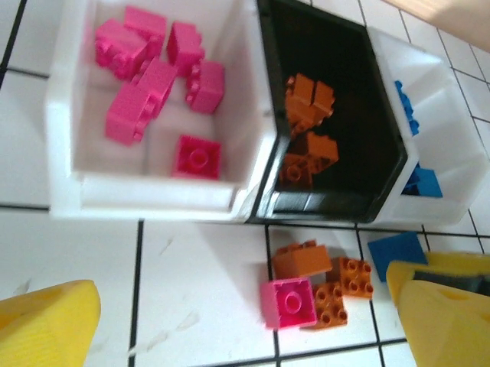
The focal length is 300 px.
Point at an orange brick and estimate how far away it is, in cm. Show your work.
Location: (296, 260)
Edges: (272, 265), (328, 254)
Apparent size = √((328 - 272)² + (265 - 254)²) = 57 px
True size ≈ 4.3 cm
Distance = focal length · true size / apparent size = 300 · 4.3 / 57 = 22.6 cm
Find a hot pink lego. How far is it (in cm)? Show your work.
Location: (286, 300)
Edges: (261, 306), (313, 301)
Apparent size = √((313 - 261)² + (306 - 301)²) = 52 px
True size ≈ 3.8 cm
Distance = focal length · true size / apparent size = 300 · 3.8 / 52 = 21.9 cm
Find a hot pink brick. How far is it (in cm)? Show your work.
Location: (207, 79)
Edges: (203, 112), (207, 60)
Apparent size = √((207 - 203)² + (112 - 60)²) = 52 px
True size ≈ 4.2 cm
Distance = focal length · true size / apparent size = 300 · 4.2 / 52 = 24.2 cm
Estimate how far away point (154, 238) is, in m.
0.211
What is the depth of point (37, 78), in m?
0.216
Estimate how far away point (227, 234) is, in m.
0.235
